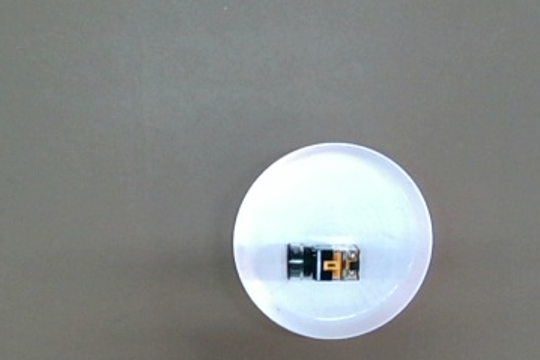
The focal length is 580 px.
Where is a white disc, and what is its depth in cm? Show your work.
Position in the image: (328, 195)
Edge pixels: (233, 241), (430, 241)
Size in the image = 430 − 233 = 197 px
Real size ≈ 18.5 cm
Distance from the camera = focal length × real size / size in the image = 580 × 18.5 / 197 = 54.5 cm
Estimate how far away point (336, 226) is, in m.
0.555
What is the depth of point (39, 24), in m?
0.526
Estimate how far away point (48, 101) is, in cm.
53.8
